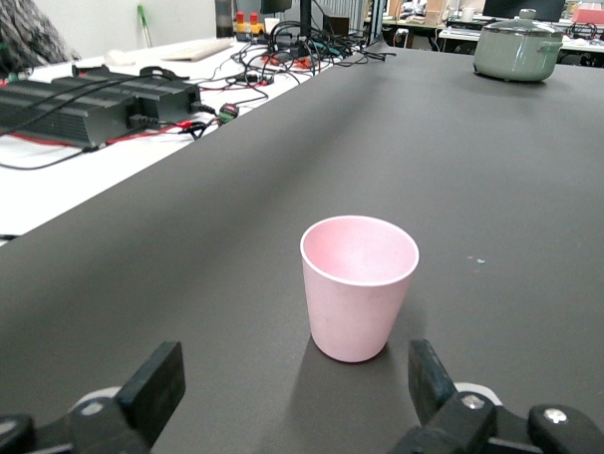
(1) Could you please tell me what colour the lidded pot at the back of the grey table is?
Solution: The lidded pot is a pale green.
(2) How far sideways, vertically and forward or back is the spot at <359, 286> from the tool tip? A rough figure will do. Don't use digits.
Solution: right by three centimetres, then up by two centimetres, then forward by six centimetres
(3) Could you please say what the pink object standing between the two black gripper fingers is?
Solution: It is a plain pink cup without a handle.
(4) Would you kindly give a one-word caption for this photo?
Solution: Workspace
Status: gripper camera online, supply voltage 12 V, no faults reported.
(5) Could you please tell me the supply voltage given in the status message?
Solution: 12 V
